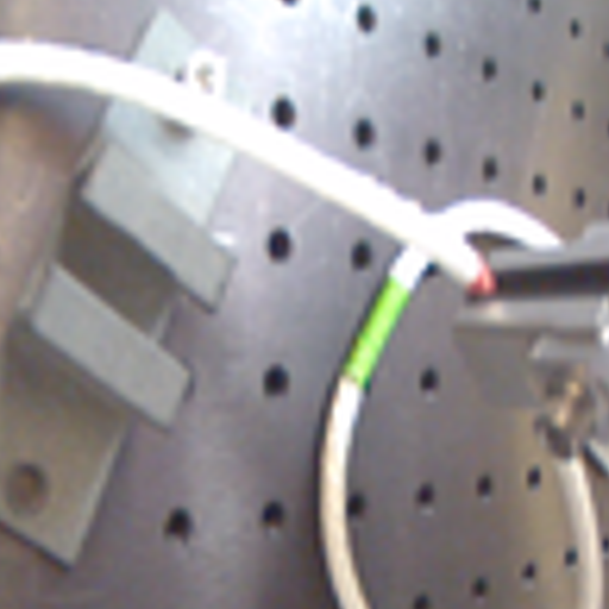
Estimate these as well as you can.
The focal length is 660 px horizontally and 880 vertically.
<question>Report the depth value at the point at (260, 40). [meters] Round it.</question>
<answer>0.15 m</answer>
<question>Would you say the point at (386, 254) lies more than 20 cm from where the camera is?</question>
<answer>No</answer>
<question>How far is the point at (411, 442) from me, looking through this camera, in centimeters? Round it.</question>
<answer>18 cm</answer>
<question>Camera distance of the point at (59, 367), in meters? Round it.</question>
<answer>0.12 m</answer>
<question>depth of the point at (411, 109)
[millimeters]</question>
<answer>179 mm</answer>
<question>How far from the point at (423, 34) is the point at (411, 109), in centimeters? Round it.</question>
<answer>2 cm</answer>
